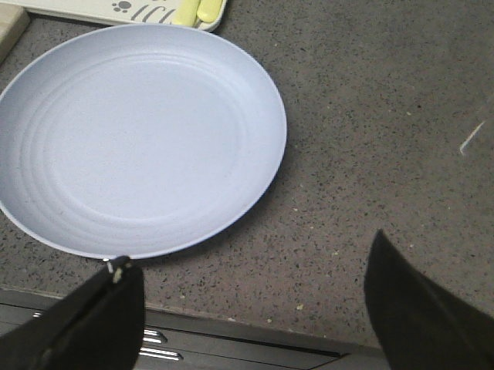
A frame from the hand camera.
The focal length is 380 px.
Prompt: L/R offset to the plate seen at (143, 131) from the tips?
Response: Left: 9.1 centimetres

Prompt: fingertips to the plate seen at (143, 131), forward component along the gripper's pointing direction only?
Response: 21.8 centimetres

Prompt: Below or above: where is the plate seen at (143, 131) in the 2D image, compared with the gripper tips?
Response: Above

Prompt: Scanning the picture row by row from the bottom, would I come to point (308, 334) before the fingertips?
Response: Yes

